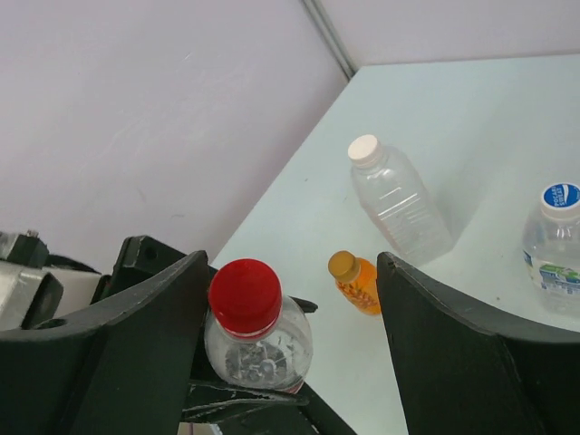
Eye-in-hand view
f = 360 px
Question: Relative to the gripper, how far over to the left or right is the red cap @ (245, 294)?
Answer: Estimate: 2.0 cm to the left.

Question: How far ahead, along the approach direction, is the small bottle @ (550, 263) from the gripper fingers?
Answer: 9.0 cm.

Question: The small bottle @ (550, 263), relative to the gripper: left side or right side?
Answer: It's right for the small bottle @ (550, 263).

